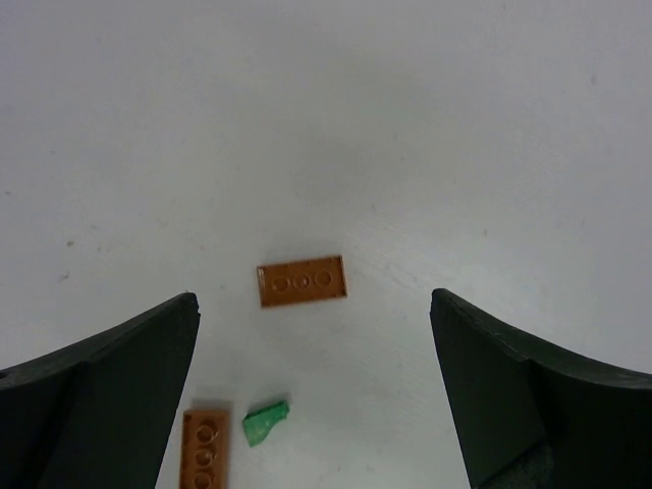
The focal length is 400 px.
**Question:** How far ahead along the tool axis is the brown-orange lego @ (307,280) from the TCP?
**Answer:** Approximately 9.2 cm

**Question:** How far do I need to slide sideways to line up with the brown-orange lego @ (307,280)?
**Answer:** 1.0 cm to the left

